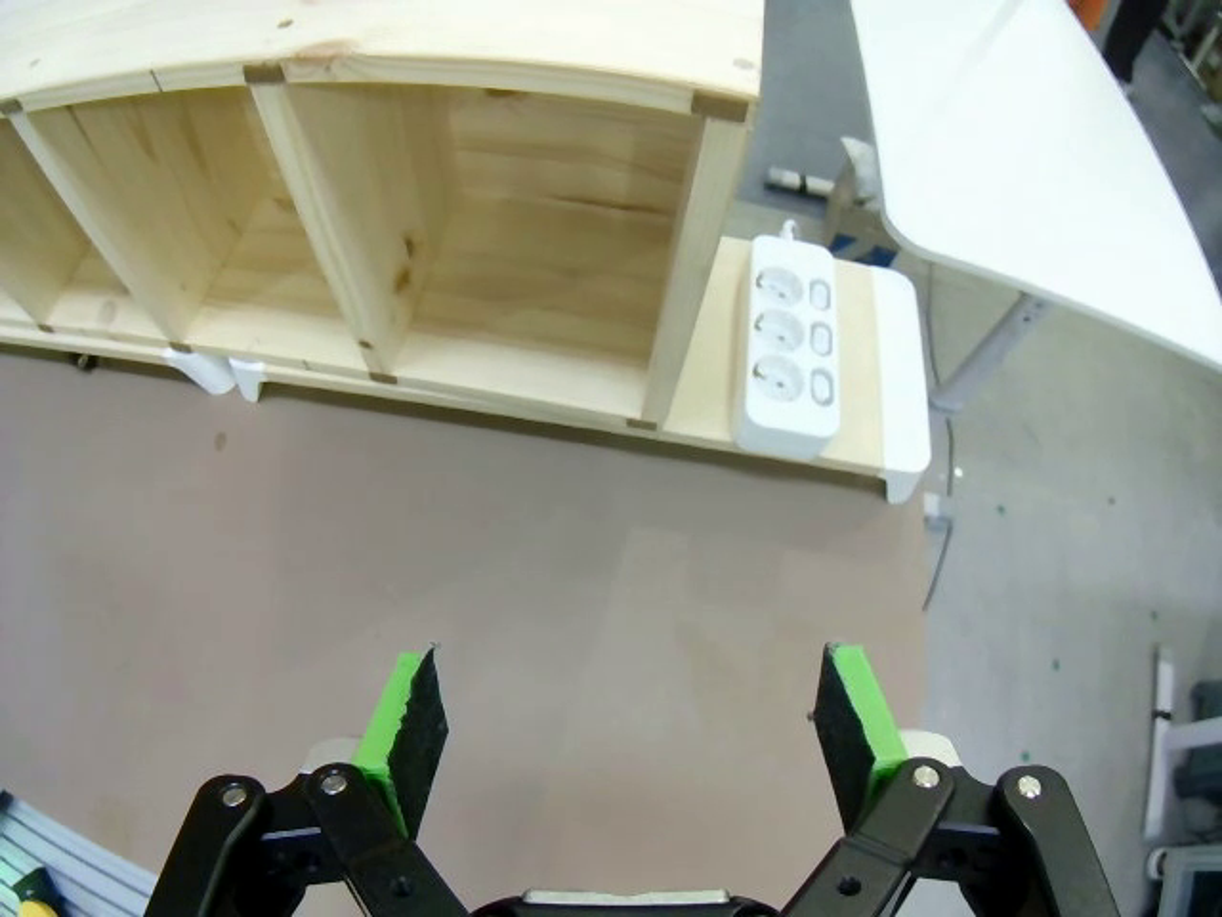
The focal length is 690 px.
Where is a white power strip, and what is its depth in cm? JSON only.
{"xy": [787, 419], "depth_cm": 45.6}
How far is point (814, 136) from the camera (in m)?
2.007
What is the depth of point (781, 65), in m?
2.167
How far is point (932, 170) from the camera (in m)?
0.727
